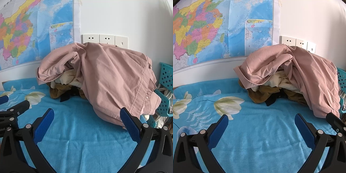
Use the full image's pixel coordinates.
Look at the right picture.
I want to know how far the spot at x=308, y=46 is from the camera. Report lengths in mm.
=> 390
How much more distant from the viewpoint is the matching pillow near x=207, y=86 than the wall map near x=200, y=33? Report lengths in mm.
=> 133
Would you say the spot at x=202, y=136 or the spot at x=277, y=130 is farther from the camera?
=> spot at x=277, y=130
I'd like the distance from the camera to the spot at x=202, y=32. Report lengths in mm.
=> 254
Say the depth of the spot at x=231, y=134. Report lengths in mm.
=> 206
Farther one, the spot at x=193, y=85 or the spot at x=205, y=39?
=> spot at x=193, y=85
